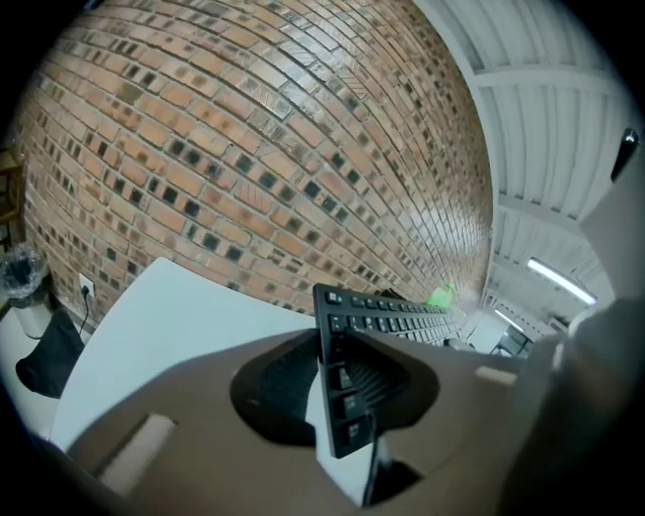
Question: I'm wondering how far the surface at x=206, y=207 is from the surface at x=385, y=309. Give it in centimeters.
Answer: The distance is about 47.9 centimeters.

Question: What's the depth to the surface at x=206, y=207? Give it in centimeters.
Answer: Approximately 34.5 centimeters.

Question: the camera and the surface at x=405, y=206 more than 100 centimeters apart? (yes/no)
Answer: no

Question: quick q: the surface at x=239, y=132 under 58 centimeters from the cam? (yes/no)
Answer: yes

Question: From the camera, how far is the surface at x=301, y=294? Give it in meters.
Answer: Around 0.598 meters.

